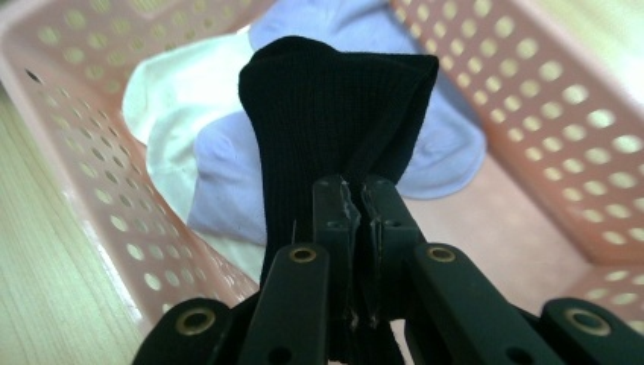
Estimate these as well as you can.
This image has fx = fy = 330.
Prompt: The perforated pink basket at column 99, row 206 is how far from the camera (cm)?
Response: 13.9

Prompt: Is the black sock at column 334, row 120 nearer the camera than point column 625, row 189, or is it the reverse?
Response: black sock at column 334, row 120

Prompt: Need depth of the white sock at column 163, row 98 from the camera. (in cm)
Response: 21.9

